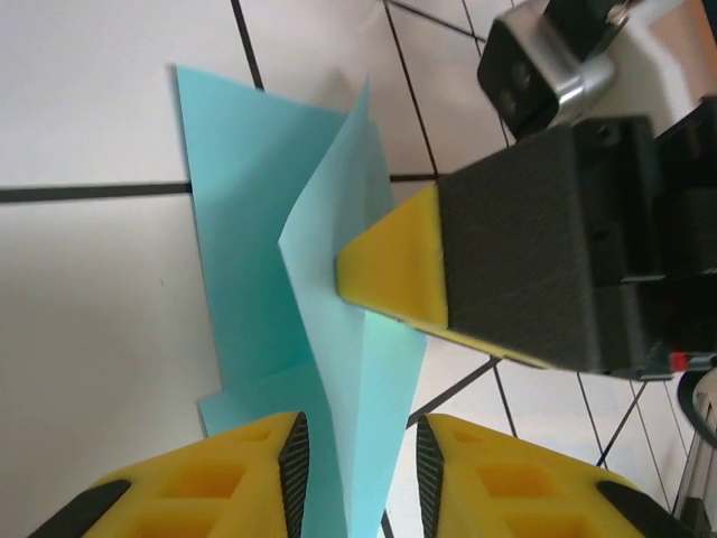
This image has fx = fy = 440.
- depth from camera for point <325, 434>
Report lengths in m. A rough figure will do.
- 0.15 m
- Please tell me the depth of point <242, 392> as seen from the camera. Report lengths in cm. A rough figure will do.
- 13 cm
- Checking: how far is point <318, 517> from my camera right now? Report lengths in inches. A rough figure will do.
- 5 in
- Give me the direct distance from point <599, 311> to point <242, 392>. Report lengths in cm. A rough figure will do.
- 10 cm
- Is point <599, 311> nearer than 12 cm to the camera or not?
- Yep
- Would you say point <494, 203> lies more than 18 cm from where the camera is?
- Nope
